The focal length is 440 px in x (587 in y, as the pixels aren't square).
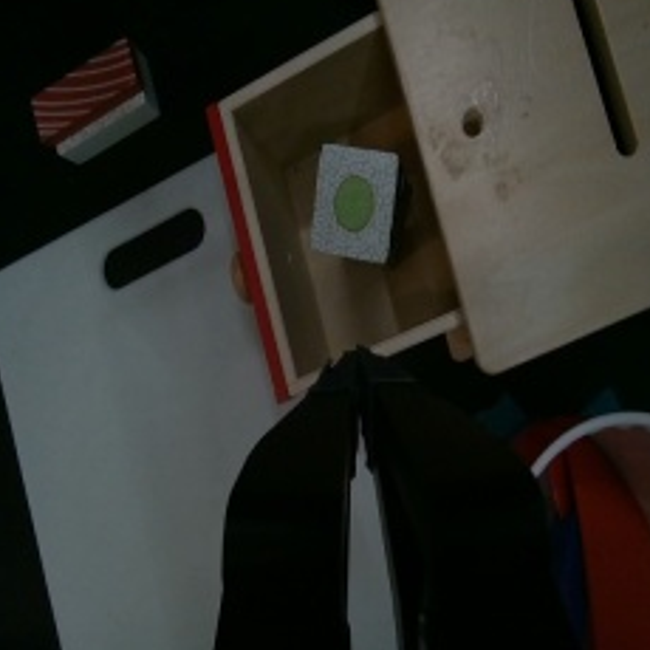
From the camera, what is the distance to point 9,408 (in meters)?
0.34

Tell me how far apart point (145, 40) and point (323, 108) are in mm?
168

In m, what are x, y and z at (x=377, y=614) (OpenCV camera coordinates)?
(0.035, 0.143, 0.291)

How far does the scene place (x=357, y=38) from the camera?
200 millimetres

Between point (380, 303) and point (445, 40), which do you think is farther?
point (380, 303)

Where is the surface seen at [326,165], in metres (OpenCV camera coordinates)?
(0.001, -0.055, 0.202)

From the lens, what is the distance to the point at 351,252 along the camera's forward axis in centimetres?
20.5

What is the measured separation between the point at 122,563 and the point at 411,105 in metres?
0.30

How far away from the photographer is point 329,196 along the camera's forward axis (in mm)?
204

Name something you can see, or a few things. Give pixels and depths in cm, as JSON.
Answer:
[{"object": "board", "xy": [114, 382], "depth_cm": 32.5}, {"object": "wooden box", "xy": [535, 128], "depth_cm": 17.5}]

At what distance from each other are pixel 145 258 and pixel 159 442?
100 millimetres

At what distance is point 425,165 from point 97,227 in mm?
256

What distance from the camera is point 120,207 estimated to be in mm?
326

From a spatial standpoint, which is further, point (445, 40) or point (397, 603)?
point (445, 40)

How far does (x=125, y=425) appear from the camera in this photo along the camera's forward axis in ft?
1.06

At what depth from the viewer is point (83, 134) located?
1.022 feet

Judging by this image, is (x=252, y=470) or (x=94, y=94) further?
(x=94, y=94)

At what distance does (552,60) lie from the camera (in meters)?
0.17
